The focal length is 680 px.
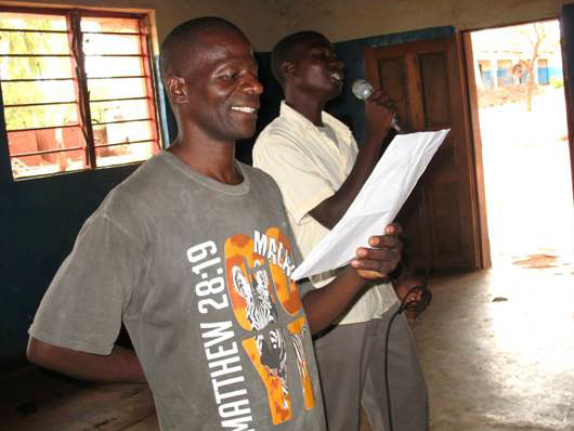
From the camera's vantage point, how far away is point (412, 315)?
7.13 feet

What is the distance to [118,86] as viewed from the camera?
207 inches

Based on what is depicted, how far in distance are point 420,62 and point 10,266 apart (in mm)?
3701

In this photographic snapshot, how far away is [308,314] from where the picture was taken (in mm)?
1440

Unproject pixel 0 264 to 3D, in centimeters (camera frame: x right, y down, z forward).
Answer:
(-187, 32, 435)

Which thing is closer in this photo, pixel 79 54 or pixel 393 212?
pixel 393 212

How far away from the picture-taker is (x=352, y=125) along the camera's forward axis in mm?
6220

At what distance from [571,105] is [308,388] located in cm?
494

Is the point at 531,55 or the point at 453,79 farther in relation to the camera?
the point at 531,55

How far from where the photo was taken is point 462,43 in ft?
19.1

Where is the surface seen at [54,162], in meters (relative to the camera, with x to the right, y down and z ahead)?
(-1.66, -0.38, 4.80)

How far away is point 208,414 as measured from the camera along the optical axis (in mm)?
1108

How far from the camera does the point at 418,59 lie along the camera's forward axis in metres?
5.84

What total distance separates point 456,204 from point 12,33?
3821 mm

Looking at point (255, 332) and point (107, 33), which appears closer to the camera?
point (255, 332)

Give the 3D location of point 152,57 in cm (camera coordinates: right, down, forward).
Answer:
(-109, -127, 543)

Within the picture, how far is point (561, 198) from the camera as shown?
8983 millimetres

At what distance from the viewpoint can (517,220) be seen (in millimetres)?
7997

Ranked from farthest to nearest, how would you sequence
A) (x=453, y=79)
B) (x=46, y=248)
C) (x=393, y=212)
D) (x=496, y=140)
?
(x=496, y=140), (x=453, y=79), (x=46, y=248), (x=393, y=212)

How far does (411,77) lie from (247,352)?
16.5ft

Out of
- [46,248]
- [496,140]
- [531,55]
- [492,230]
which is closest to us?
[46,248]

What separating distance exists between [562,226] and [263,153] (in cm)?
622

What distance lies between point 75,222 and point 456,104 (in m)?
3.28
